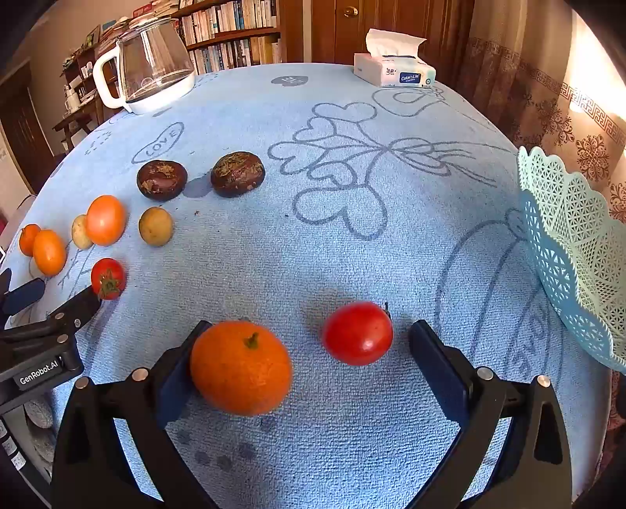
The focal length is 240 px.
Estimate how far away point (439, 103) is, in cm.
27.6
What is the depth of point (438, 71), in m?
0.820
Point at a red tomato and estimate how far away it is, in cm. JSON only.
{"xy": [357, 334], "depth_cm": 8.7}
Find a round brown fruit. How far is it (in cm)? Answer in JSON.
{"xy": [161, 181], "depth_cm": 14.7}
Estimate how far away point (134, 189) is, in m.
0.175
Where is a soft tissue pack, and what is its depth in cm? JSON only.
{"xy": [392, 62], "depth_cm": 27.6}
